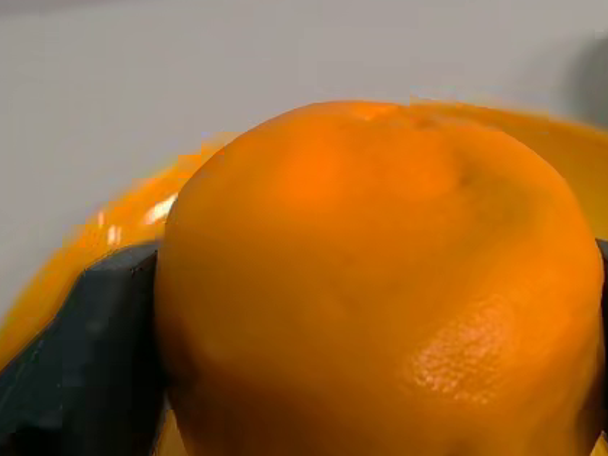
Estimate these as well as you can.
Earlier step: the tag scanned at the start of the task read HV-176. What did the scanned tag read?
The scanned tag read HV-176.

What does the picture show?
A round orange fruit fills much of the view between dark gripper fingers, with a shiny orange-yellow dish behind it on a pale surface.

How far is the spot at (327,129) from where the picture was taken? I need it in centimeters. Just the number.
8

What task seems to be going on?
Picking up or placing a fruit.

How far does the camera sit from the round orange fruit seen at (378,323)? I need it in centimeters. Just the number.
6

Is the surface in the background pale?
Yes, it's pale grey.

